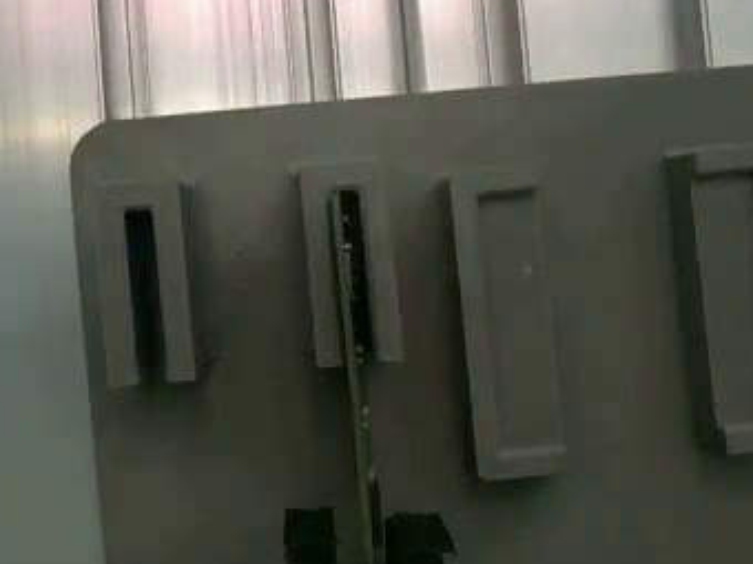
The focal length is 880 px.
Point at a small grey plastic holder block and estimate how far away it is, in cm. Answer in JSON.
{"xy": [736, 268], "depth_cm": 16.9}
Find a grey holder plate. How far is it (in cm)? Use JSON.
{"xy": [590, 478], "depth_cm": 17.4}
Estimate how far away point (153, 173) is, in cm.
17.4
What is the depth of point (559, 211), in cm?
17.5
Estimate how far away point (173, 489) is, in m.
0.173
